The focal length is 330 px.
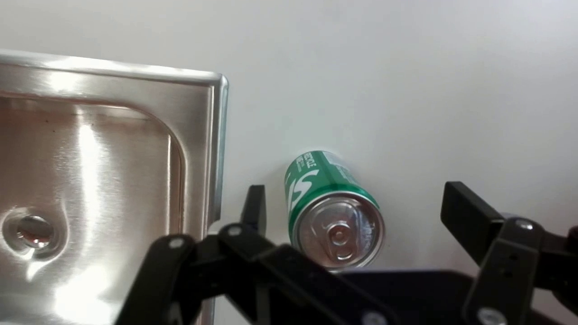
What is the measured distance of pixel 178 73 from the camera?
27.1cm

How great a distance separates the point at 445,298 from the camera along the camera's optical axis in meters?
0.085

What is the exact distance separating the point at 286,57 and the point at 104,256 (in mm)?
243

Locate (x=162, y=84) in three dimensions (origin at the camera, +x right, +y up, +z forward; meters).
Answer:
(-0.105, 0.064, 0.270)

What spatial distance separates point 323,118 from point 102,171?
0.651 ft

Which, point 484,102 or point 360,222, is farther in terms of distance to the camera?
point 484,102

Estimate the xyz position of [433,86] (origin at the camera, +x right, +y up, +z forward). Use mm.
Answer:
(123, 67, 288)

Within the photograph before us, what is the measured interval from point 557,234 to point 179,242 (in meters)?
0.378

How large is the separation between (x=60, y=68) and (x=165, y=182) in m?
0.121

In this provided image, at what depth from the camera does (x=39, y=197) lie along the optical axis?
0.291 meters

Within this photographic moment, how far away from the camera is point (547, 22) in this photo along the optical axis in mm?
281

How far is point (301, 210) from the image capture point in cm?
19.9

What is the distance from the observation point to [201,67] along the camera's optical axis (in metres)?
0.274

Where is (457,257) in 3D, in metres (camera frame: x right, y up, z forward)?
(0.166, -0.094, 0.333)

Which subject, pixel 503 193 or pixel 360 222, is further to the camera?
pixel 503 193

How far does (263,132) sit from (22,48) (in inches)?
7.88

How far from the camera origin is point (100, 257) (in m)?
0.305

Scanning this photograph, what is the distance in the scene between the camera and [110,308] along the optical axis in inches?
12.48

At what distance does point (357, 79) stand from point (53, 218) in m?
0.295

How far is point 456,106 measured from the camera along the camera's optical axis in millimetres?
294

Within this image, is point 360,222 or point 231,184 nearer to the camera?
point 360,222
